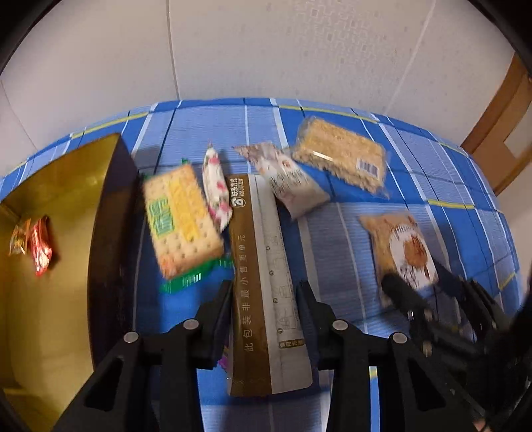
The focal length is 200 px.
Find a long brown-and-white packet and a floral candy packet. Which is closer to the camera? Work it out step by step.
Long brown-and-white packet: pixel (263, 266), depth: about 11.4 cm
Floral candy packet: pixel (216, 189), depth: about 14.7 cm
Compare the depths: 11.4 < 14.7
Answer: long brown-and-white packet
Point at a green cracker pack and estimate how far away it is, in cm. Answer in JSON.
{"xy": [183, 216], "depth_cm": 14.0}
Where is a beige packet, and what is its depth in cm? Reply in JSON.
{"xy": [293, 179], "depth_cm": 17.1}
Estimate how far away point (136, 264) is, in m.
0.14
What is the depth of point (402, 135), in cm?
25.8
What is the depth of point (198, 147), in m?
0.20
